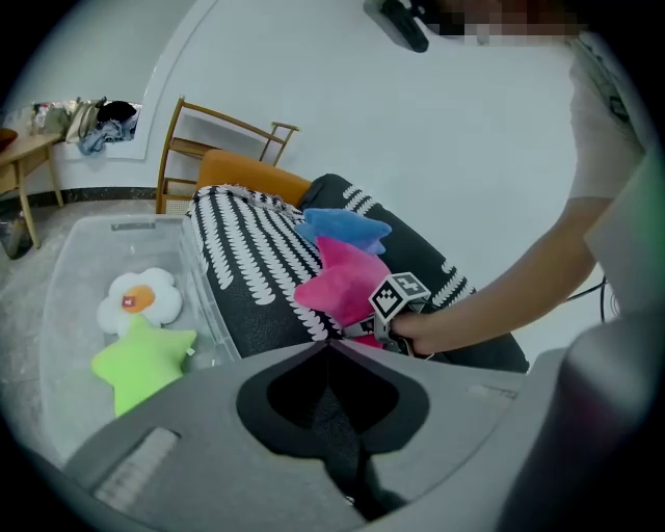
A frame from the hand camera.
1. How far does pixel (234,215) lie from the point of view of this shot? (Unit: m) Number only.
0.460
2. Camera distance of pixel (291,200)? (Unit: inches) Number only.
32.0
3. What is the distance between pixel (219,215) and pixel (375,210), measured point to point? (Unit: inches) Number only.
26.8
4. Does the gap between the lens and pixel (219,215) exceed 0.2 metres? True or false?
True.
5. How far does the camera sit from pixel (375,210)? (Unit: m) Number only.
0.750
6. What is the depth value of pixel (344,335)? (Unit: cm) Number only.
35.0
